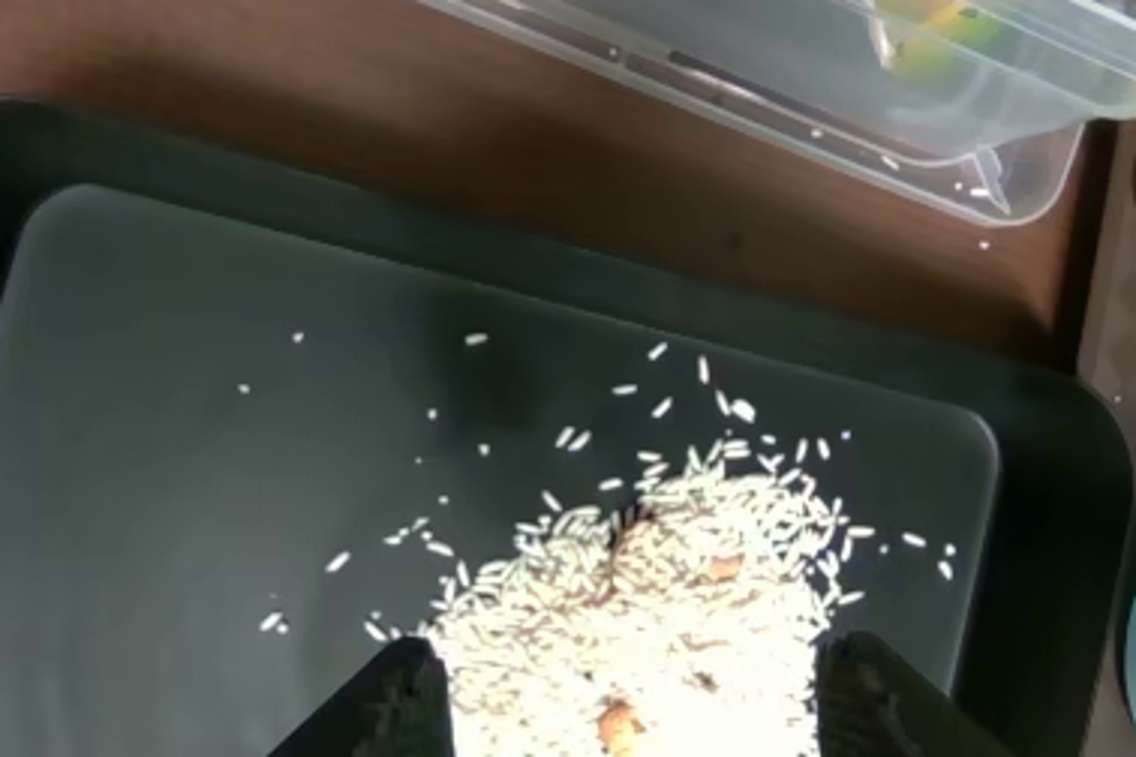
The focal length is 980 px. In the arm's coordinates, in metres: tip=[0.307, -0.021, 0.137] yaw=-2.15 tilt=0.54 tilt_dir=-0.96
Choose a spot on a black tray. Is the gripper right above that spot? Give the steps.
Black tray: pixel (10, 683)
Spot straight below the gripper: (488, 508)
Offset right in the picture ≈ -0.105 m
Offset up in the picture ≈ -0.037 m
Picture right, in the arm's axes = (cos(yaw), sin(yaw)) = (cos(-2.15), sin(-2.15)) = (-0.547, -0.837)
Picture up, in the arm's axes = (-sin(yaw), cos(yaw)) = (0.837, -0.547)
Move = offset right × picture right + offset up × picture up = -0.105 × (-0.547, -0.837) + (-0.037) × (0.837, -0.547) = (0.026, 0.108) m
Target = tip + move = (0.307, -0.021) + (0.026, 0.108) = (0.333, 0.087) m
Distance to move = √(0.026² + 0.108²) = 0.111 m
Lined up (within 0.02 m)? 0.111 ≥ 0.02, so no
